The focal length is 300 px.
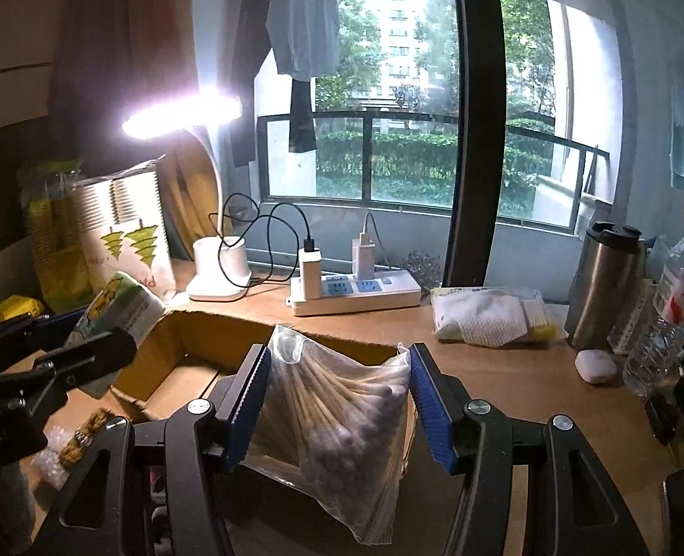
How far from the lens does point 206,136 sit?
36.8 centimetres

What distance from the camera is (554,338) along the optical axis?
314mm

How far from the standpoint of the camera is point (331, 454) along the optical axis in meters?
0.10

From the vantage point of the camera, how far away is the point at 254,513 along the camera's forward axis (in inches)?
6.45

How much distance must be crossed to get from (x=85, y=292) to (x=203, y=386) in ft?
1.02

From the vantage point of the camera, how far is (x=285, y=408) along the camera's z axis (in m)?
0.11

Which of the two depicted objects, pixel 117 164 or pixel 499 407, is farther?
pixel 117 164

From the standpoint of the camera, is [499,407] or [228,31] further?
[228,31]

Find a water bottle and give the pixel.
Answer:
(671,312)

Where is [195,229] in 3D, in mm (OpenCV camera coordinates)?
(-275, -91, 507)

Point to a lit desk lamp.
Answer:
(219, 269)

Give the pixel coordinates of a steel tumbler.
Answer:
[603, 283]

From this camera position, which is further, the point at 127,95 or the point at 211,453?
the point at 127,95

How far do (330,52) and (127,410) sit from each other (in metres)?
0.63

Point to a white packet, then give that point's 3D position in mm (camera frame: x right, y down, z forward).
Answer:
(492, 315), at (192, 48, 342)

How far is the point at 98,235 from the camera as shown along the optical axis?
312 millimetres

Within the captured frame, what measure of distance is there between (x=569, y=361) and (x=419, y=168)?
415 millimetres

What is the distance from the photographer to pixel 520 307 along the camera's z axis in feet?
1.12

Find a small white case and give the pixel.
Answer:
(596, 366)

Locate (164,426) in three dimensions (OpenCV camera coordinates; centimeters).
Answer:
(-5.3, 4.5, 7.0)

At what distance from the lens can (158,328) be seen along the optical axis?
271 mm

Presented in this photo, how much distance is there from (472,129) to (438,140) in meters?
0.09
